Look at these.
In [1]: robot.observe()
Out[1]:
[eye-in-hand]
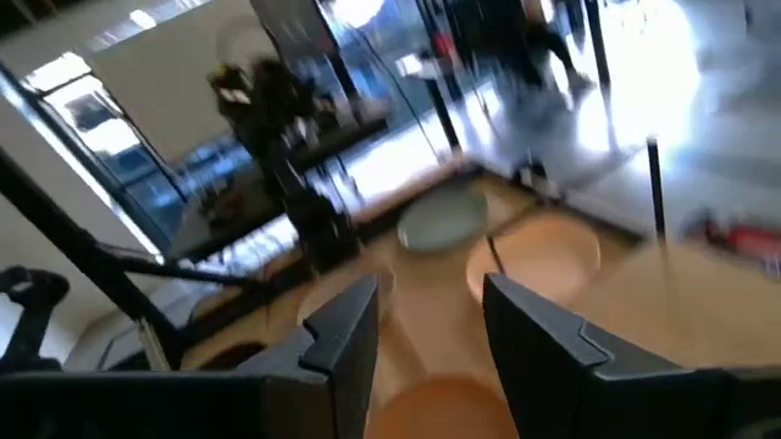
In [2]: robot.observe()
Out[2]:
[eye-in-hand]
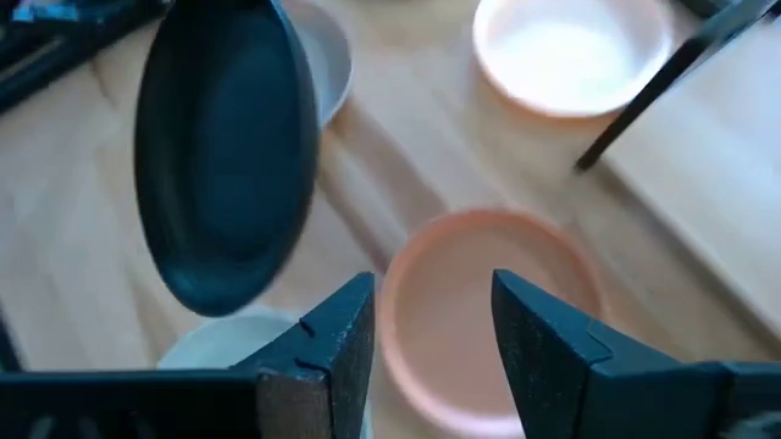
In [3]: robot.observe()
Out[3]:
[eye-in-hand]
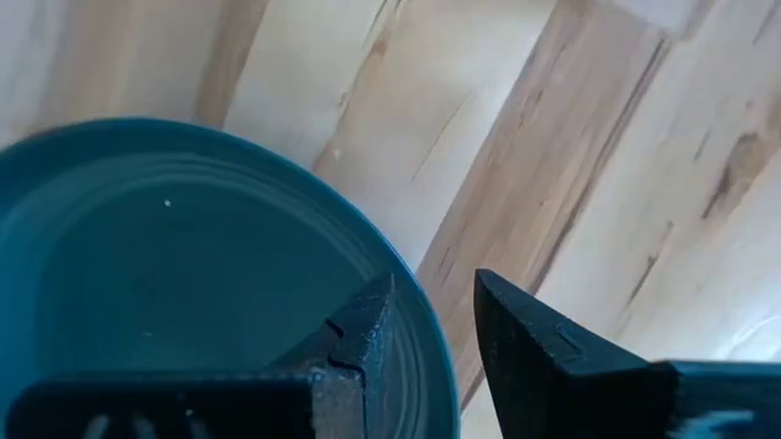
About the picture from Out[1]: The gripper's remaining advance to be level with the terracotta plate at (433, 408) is 25.6 cm.
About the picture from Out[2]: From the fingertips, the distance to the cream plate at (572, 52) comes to 39.2 cm.
